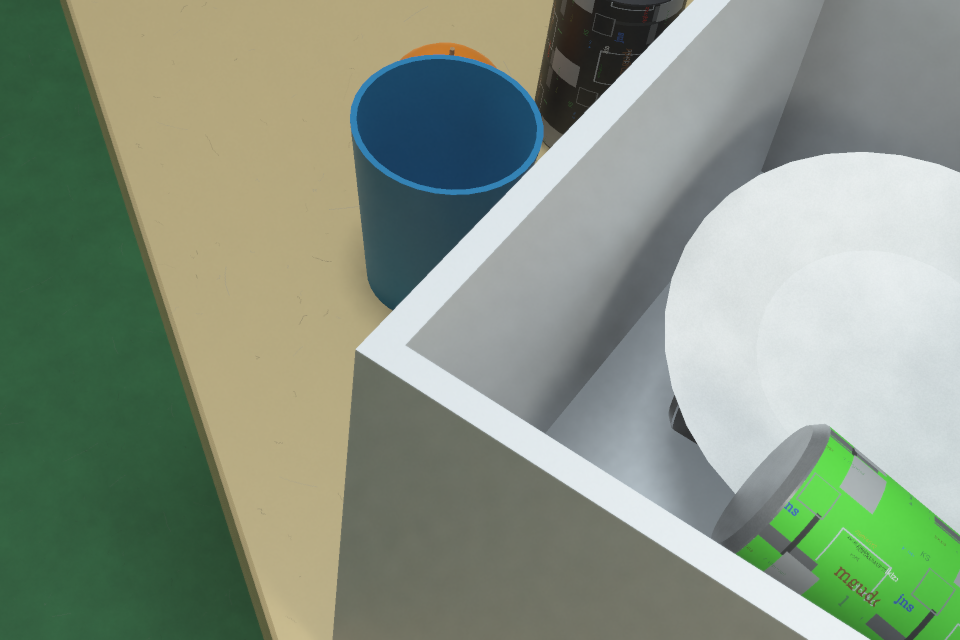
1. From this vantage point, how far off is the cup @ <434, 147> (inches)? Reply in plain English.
The cup @ <434, 147> lies at roughly 30.1 in from the camera.
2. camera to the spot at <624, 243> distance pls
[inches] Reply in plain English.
By my estimate, the spot at <624, 243> is 26.2 in from the camera.
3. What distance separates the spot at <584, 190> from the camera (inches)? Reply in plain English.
The estimated depth of the spot at <584, 190> from the camera is 22.4 in.
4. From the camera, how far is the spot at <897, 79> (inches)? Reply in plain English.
The spot at <897, 79> is at a depth of 30.0 in.
